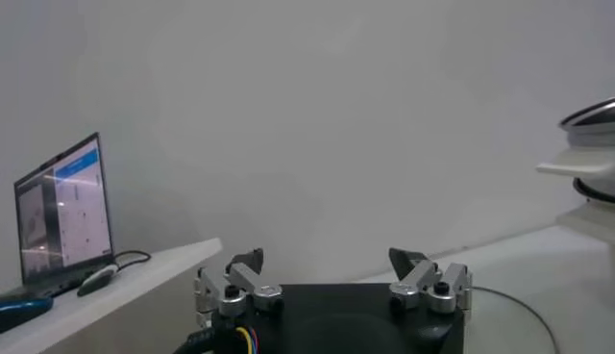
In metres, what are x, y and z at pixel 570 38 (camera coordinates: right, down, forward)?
(0.472, -0.255, 0.567)

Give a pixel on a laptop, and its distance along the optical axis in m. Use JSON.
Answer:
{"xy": [62, 213], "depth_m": 0.662}

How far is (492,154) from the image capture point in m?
0.612

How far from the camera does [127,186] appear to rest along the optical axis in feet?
2.577

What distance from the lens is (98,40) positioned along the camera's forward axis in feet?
2.512

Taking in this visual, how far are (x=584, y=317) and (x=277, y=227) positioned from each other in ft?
1.746

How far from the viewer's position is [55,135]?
0.818 meters

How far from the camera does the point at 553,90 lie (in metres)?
0.581

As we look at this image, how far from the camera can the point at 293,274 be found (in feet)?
2.381

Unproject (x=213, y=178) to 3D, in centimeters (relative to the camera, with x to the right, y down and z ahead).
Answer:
(-22.5, -0.4, 73.4)

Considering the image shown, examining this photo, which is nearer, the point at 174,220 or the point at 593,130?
the point at 593,130

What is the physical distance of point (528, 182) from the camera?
60.5 centimetres

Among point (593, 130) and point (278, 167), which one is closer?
point (593, 130)

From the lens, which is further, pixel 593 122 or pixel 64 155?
pixel 64 155

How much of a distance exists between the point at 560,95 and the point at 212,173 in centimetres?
72.2

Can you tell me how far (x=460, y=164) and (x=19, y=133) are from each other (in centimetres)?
110.8

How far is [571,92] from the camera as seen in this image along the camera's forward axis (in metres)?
0.575

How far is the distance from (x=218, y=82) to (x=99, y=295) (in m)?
0.495
